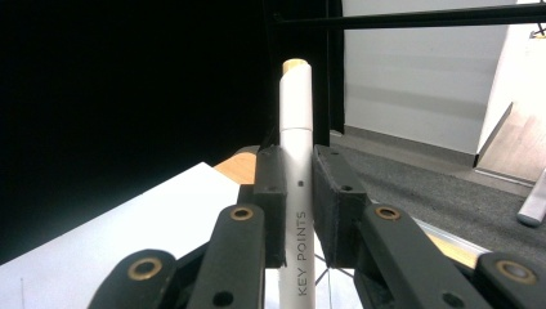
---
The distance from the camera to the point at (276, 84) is 131.6cm.
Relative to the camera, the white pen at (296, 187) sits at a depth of 9.3cm.
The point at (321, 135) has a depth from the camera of 133.5cm.
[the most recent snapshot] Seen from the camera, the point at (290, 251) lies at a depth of 8.8cm.
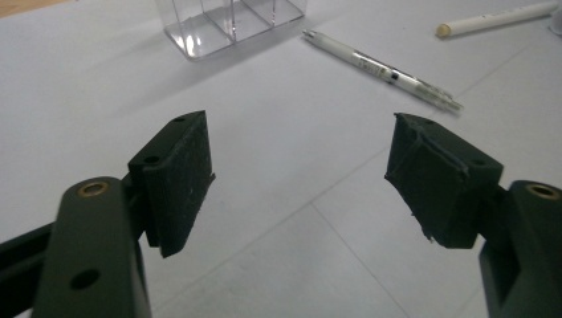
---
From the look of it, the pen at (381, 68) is 23.3cm from the camera.
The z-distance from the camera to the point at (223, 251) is 15.8cm.
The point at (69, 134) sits 19.4cm from the camera.
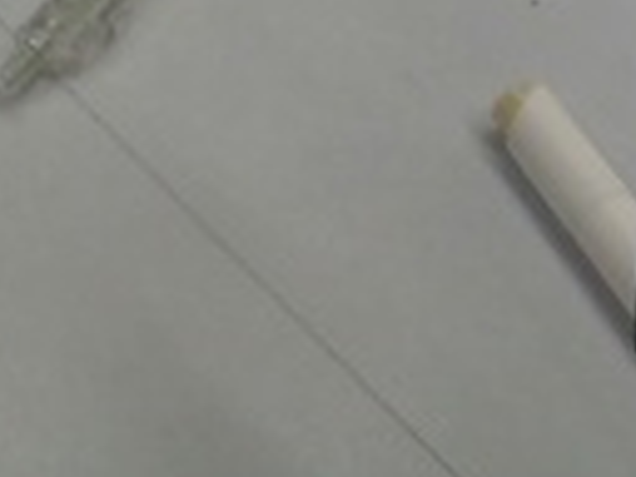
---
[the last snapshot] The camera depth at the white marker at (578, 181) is 19.7cm.
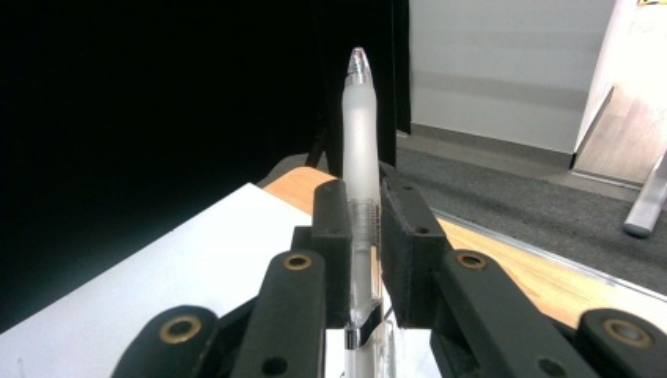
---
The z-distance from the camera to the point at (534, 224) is 120.8cm.
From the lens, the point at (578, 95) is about 125.5cm away.
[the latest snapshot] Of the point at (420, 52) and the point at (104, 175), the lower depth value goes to the point at (104, 175).
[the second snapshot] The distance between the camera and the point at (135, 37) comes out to 25.2cm.
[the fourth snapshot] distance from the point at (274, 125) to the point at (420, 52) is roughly 83.1cm
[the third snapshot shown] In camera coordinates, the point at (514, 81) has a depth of 22.0cm.
